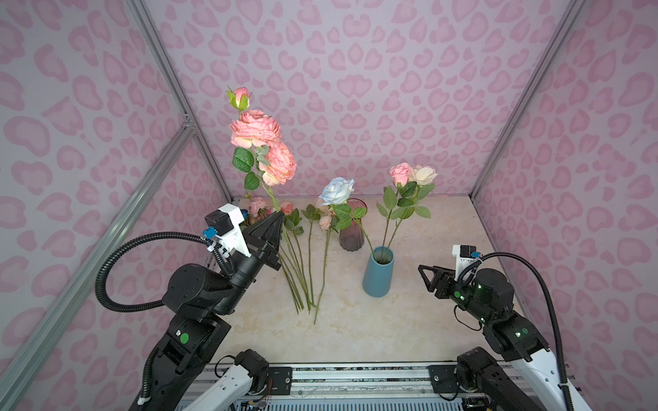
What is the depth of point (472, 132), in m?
1.015
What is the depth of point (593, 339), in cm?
69.9
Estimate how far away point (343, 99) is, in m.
0.925
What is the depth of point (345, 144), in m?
1.062
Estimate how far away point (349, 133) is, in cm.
101.7
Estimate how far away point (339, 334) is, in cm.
84.0
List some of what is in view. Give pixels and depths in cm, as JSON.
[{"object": "pink peony flower stem", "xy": [257, 204], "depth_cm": 104.6}]
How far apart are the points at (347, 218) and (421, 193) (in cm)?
21.7
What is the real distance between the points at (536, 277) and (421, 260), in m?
0.450
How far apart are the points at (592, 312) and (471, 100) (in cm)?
74.9
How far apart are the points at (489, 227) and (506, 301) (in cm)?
74.4
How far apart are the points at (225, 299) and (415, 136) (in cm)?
90.9
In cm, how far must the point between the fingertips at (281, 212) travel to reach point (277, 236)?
4.8
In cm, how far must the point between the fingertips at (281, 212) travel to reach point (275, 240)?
5.6
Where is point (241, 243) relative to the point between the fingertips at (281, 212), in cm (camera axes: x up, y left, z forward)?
-5.2, 4.8, -8.3
